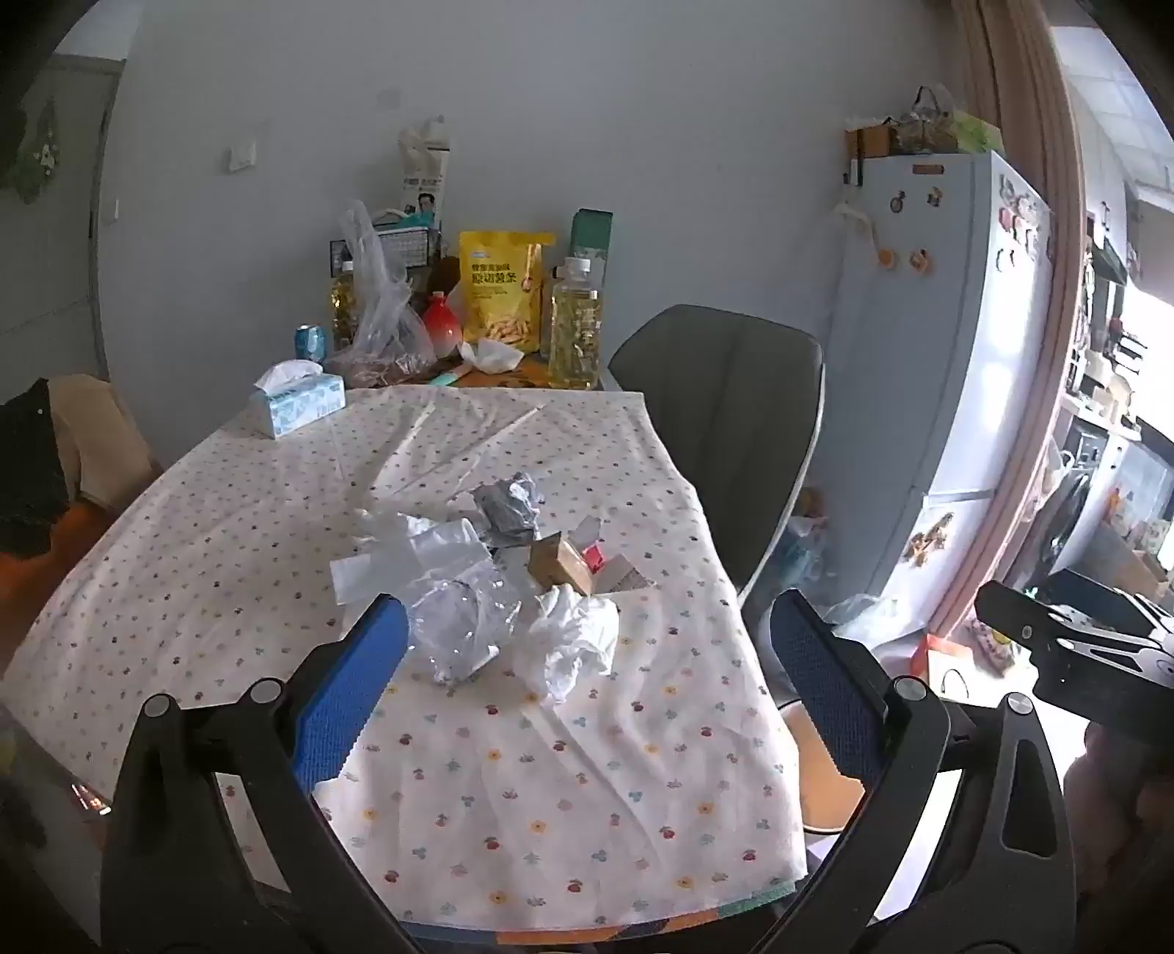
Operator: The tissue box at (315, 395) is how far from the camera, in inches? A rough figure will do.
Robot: 23 inches
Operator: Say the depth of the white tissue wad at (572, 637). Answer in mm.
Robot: 262 millimeters
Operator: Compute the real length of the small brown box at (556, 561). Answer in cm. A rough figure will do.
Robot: 5 centimeters
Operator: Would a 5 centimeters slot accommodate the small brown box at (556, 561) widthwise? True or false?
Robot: true
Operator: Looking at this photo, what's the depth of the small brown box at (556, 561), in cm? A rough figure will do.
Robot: 30 centimeters
